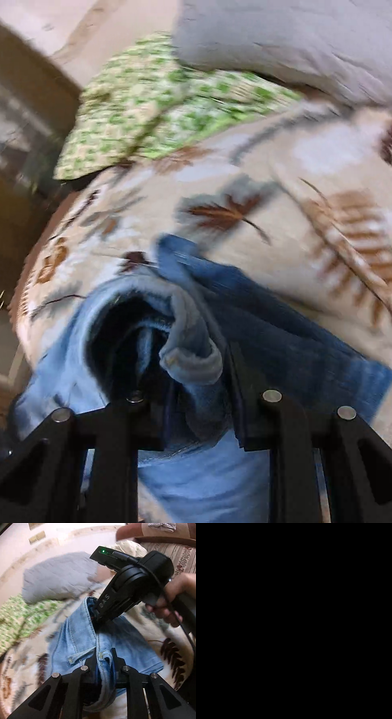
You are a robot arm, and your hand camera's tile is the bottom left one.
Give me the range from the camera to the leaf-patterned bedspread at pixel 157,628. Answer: Approximately 0.207 metres
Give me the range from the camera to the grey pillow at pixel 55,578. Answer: Approximately 0.473 metres
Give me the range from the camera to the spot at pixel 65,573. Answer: Approximately 0.481 metres
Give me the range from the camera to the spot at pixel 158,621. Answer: Approximately 0.209 metres
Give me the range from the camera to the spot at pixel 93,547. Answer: Approximately 0.726 metres
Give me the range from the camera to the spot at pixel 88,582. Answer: Approximately 0.502 metres
